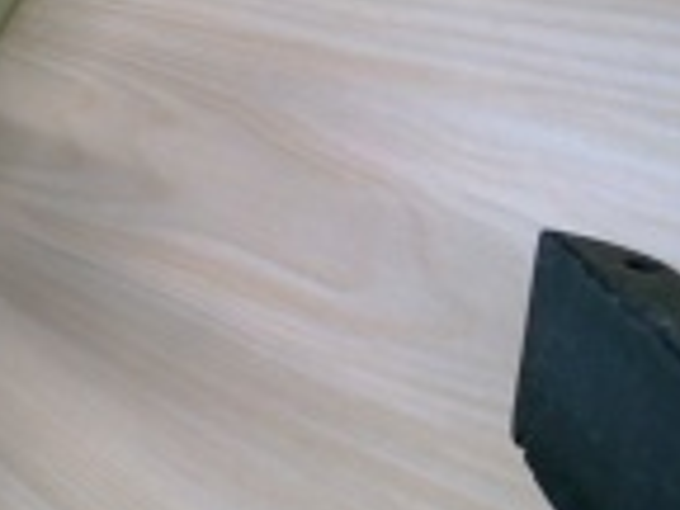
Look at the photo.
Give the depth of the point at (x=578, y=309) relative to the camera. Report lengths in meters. Estimated at 0.095 m.
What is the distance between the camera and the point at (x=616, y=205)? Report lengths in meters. Maybe 0.225 m.
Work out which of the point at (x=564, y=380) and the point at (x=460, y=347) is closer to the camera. Closer: the point at (x=564, y=380)
